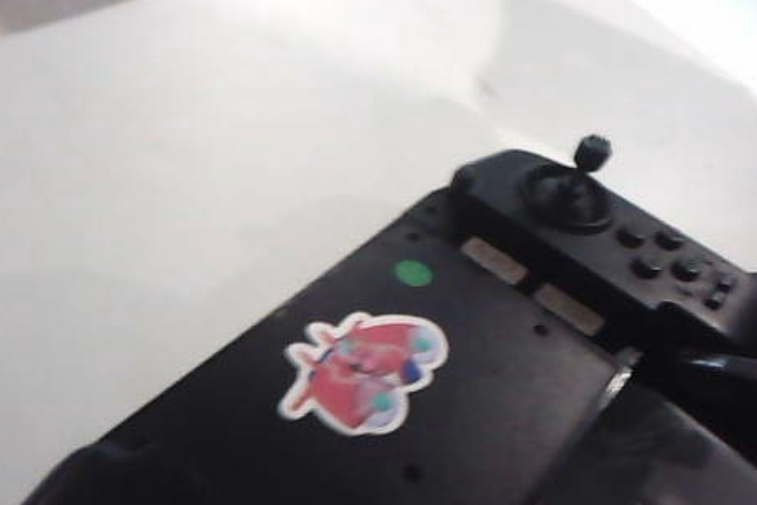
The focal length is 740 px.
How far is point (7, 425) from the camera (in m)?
0.182
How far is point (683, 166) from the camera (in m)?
0.340
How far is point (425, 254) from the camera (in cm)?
22.0
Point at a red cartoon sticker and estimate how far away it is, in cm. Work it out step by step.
Pixel: (362, 374)
Opposite edges: (293, 366), (431, 382)
Span in pixels = sqrt((431 - 293)**2 + (382 - 366)**2) = 139 px
Actual span ~ 3.7 cm
Depth = focal length * actual span / span in pixels = 740 * 3.7 / 139 = 19.7 cm
